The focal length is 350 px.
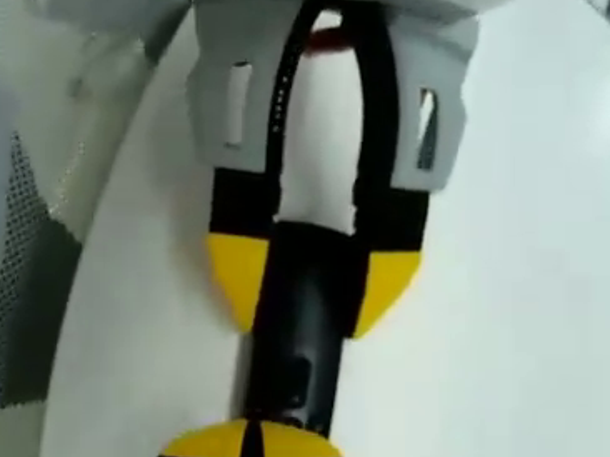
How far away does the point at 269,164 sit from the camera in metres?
0.117

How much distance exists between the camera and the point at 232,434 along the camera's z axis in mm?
88

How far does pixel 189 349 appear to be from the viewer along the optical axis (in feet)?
0.470

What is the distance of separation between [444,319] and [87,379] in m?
0.178

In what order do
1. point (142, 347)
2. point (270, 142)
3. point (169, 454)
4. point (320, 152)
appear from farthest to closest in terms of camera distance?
1. point (320, 152)
2. point (142, 347)
3. point (270, 142)
4. point (169, 454)

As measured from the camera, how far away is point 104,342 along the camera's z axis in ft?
0.446

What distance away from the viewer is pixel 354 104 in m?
0.200

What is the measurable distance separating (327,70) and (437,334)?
0.164 m

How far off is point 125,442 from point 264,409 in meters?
0.068

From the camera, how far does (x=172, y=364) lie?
140 millimetres

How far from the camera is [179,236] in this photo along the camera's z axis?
6.21 inches

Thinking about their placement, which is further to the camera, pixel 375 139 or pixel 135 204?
pixel 135 204

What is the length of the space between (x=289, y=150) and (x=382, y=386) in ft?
0.416

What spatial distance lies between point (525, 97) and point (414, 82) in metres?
0.215

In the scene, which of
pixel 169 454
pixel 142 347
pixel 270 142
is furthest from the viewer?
pixel 142 347

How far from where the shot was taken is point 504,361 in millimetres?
170

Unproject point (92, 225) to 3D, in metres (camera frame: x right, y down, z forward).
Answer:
(-0.104, -0.002, 0.151)

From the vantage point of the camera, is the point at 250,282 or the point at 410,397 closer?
the point at 250,282

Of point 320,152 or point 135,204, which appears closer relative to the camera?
point 135,204

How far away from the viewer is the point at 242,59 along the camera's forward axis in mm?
99

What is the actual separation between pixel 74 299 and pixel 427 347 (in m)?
0.175

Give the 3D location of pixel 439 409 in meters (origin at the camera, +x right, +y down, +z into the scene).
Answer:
(0.073, 0.090, 0.156)

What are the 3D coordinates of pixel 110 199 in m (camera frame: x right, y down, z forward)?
(-0.096, -0.016, 0.157)
